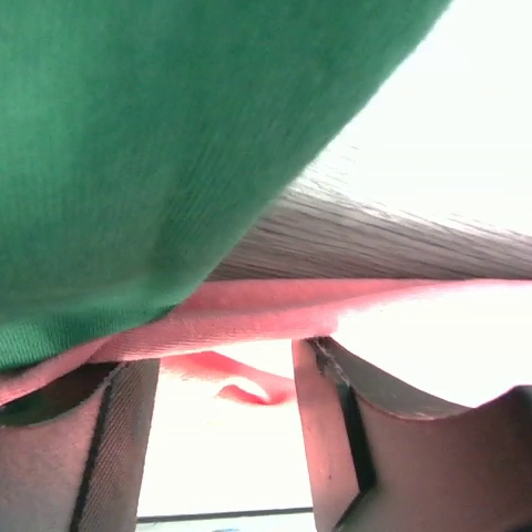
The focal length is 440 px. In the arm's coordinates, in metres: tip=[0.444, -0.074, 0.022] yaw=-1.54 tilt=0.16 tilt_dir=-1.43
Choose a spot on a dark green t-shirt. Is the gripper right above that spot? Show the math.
Dark green t-shirt: pixel (84, 150)
Where the gripper would land: (227, 308)
Offset right in the picture: about -0.030 m
Offset up in the picture: about 0.075 m
Picture right, in the arm's axes = (cos(yaw), sin(yaw)) = (cos(-1.54), sin(-1.54)) = (0.031, -1.000)
Picture up, in the arm's axes = (-sin(yaw), cos(yaw)) = (1.000, 0.031)
Move = offset right * picture right + offset up * picture up = -0.030 * (0.031, -1.000) + 0.075 * (1.000, 0.031) = (0.074, 0.032) m
Target = tip + move = (0.444, -0.074) + (0.074, 0.032) = (0.518, -0.042) m
Length of the move = sqrt(0.074^2 + 0.032^2) = 0.081 m
Lined up (within 0.02 m)? 0.081 >= 0.02, so no
